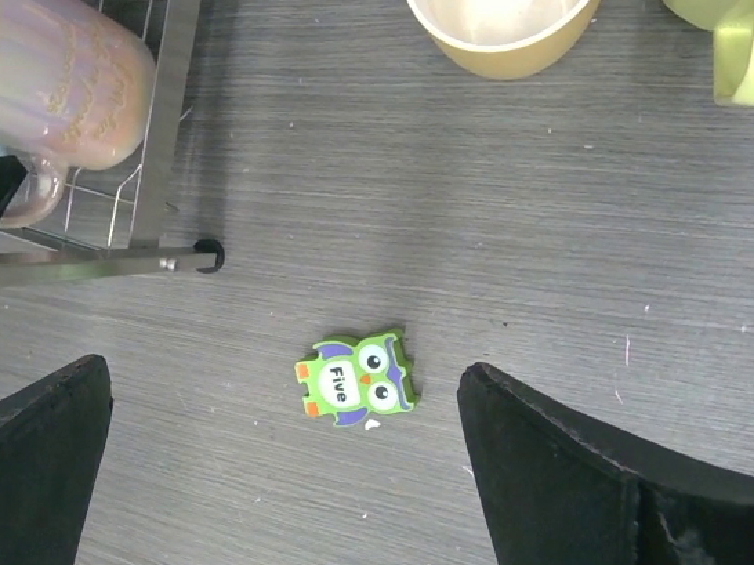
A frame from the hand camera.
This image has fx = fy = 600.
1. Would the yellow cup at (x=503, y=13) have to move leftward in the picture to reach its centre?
Yes.
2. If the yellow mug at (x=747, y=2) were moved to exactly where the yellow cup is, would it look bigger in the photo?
No.
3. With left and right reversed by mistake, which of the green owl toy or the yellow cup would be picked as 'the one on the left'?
The yellow cup.
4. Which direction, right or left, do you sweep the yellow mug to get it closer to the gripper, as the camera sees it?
Left.
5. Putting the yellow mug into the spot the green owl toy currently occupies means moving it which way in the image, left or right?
Left.
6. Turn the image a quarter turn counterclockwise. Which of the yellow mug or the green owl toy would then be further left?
The yellow mug.
